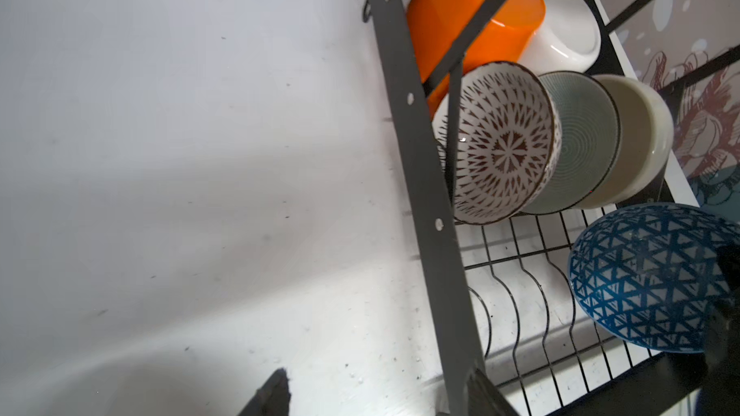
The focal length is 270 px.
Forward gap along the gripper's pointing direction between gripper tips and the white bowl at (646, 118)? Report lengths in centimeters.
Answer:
About 15.5 centimeters
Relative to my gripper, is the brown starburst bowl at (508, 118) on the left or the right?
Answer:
Right
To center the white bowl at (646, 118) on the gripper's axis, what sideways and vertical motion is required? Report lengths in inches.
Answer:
Right: 8.2 inches and up: 2.4 inches
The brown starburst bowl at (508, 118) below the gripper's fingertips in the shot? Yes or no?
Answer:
No
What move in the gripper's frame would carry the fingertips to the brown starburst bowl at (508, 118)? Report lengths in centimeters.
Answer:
Right: 10.8 centimeters, up: 6.0 centimeters and forward: 16.6 centimeters
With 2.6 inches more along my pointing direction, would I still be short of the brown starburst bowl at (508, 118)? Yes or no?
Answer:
Yes
